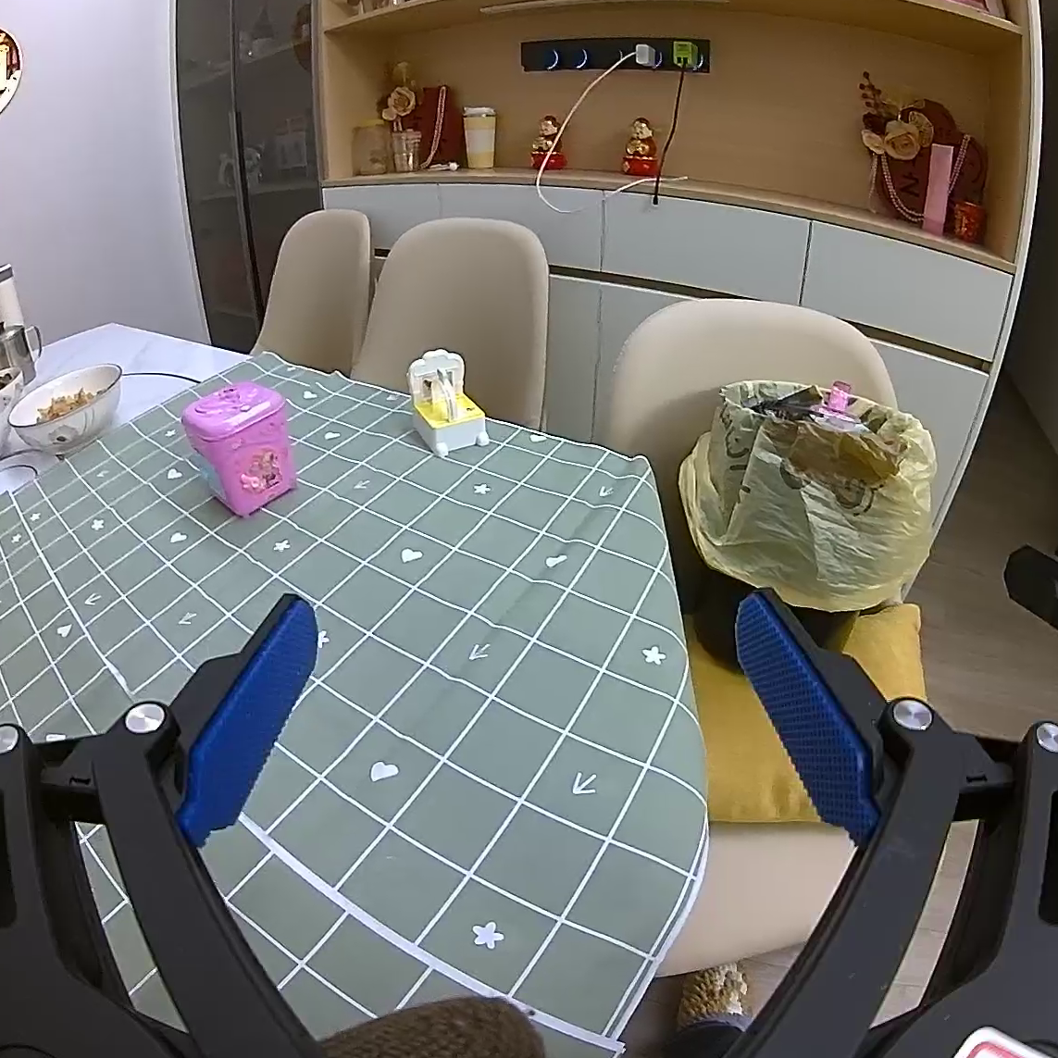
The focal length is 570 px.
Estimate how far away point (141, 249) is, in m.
1.69
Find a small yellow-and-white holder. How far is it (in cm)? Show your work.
Position in the image: (449, 422)
Edge pixels: (424, 354), (460, 447)
Apparent span = sqrt((460 - 424)^2 + (447 - 354)^2) = 100 px
Actual span ≈ 9.9 cm
Depth = focal length * actual span / apparent span = 570 * 9.9 / 100 = 56.4 cm
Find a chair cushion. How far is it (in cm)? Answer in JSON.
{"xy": [753, 781], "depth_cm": 47.9}
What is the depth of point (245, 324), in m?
1.89
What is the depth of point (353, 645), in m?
0.34
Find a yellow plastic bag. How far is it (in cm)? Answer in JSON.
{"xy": [819, 514], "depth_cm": 42.1}
